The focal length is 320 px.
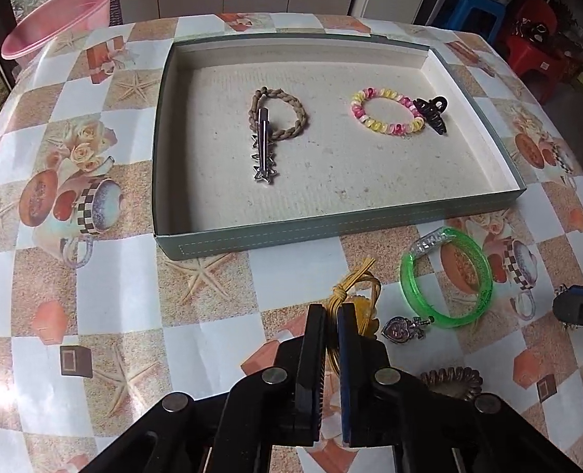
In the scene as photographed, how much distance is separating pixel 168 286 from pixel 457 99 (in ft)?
1.05

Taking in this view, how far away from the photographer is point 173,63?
0.838ft

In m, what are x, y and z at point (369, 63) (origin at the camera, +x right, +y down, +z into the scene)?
(0.084, -0.197, 0.317)

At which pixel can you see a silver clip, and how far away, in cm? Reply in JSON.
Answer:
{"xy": [263, 151], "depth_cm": 23.2}

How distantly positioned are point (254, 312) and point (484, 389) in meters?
0.17

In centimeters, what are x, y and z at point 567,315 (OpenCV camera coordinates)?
(16.4, 4.9, 13.5)

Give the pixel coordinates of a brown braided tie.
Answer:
[297, 109]

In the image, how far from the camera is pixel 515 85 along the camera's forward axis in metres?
0.36

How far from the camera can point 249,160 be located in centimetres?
23.8

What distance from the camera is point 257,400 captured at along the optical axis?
0.222 ft

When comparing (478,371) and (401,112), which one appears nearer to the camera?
(478,371)

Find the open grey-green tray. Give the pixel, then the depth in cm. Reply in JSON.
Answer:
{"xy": [278, 234], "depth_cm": 19.5}

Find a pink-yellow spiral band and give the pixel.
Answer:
[387,130]

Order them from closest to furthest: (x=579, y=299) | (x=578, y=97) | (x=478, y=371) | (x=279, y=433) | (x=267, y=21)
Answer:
(x=279, y=433) < (x=579, y=299) < (x=478, y=371) < (x=267, y=21) < (x=578, y=97)

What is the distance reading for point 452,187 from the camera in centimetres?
24.9

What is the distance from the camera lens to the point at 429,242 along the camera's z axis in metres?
0.21

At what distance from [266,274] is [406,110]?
0.21m

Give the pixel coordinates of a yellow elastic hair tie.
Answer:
(355, 291)

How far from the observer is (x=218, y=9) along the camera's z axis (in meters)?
1.12

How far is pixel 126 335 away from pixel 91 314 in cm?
3.0

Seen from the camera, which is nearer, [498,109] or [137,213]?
[137,213]

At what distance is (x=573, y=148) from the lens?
1258 mm

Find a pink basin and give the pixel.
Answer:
(54,16)
